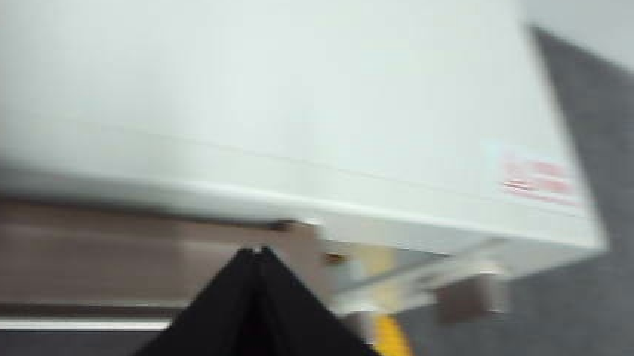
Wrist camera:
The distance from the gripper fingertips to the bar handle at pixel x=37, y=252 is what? 59mm
